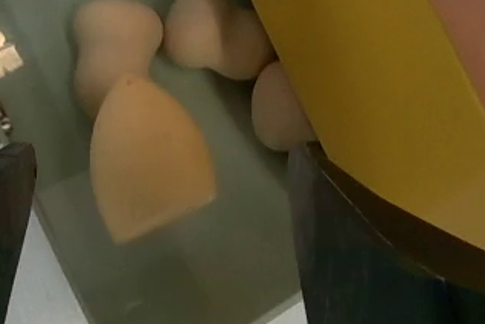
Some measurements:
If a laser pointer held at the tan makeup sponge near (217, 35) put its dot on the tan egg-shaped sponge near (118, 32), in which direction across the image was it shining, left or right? Left
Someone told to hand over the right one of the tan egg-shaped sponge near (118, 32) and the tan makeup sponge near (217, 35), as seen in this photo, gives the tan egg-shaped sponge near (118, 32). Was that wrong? Yes
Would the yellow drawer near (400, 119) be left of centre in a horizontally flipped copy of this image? Yes
